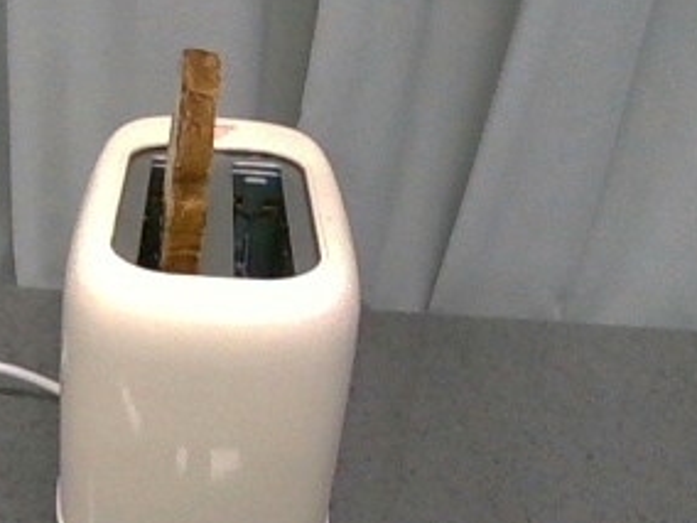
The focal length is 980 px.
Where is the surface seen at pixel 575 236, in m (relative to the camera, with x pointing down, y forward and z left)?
(-0.015, 0.717, -0.152)

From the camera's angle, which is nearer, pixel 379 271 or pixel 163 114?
pixel 163 114

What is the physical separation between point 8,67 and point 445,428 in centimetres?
36.6

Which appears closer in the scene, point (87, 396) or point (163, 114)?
point (87, 396)

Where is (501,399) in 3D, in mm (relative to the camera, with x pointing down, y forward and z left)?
(90, 655, -97)

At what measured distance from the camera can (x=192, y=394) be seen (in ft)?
1.294

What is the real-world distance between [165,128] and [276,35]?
0.154 metres

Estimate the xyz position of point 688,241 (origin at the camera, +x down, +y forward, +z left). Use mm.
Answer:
(-11, 740, -233)

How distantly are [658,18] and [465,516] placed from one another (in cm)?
33.6

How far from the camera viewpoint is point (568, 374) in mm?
697

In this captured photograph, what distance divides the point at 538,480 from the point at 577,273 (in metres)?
0.206

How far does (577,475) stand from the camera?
0.592m

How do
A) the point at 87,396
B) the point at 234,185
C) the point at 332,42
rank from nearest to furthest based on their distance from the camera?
1. the point at 87,396
2. the point at 234,185
3. the point at 332,42

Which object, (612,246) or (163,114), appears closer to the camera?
(163,114)

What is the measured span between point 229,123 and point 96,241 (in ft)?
0.578

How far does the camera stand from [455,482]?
567 mm

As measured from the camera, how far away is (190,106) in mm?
390

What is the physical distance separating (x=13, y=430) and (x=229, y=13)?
0.290m

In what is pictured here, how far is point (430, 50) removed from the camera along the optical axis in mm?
659

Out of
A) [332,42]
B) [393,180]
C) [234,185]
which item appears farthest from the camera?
[393,180]

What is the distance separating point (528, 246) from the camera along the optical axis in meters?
0.718

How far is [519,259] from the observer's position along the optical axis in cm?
72.2

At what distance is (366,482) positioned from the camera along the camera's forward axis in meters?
0.554
